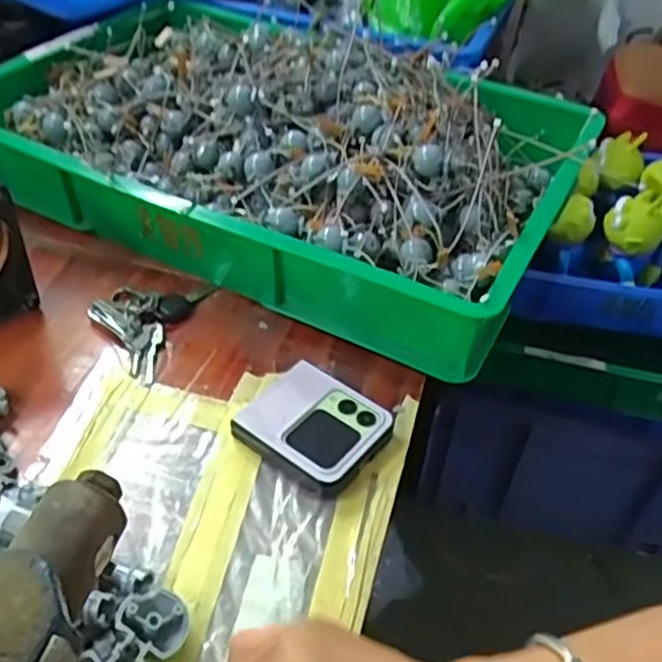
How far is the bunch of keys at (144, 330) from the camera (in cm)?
54.3
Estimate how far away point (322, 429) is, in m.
0.452
